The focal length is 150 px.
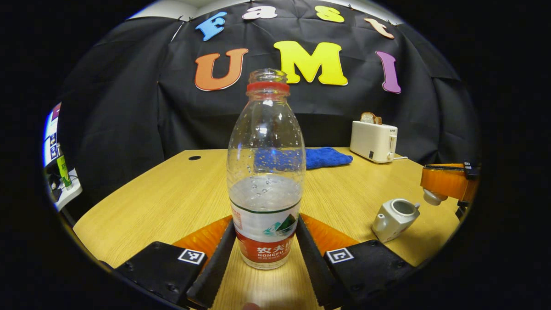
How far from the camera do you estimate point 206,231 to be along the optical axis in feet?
0.324

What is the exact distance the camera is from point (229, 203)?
0.837 ft

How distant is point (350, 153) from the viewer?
0.579 m

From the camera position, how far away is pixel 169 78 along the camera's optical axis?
56.5 centimetres

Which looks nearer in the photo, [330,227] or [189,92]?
[330,227]

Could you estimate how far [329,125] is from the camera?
2.160 ft

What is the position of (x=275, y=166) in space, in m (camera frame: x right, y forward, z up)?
(0.000, 0.091, -0.008)

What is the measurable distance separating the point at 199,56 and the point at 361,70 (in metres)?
0.890

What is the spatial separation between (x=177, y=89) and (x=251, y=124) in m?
0.814

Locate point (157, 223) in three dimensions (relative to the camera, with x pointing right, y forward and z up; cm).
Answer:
(-20.4, 16.5, -13.5)

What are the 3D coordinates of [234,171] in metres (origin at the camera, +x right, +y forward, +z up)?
(-0.028, 0.096, -0.012)

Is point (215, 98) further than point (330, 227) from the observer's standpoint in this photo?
Yes

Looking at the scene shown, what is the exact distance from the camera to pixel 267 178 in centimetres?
9.1

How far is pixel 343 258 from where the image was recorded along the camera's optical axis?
5.7 centimetres

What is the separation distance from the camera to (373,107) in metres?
0.624

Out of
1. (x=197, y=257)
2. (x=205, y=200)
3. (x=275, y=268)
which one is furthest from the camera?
(x=205, y=200)

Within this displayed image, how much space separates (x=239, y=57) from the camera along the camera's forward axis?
576 millimetres

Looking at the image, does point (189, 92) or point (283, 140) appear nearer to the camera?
point (283, 140)

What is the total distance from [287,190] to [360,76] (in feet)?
2.732

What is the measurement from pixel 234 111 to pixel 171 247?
676 mm

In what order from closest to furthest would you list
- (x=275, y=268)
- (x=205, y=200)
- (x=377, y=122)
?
(x=275, y=268) < (x=205, y=200) < (x=377, y=122)

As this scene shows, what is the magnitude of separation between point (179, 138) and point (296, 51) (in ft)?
2.638

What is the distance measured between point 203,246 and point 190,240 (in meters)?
0.013
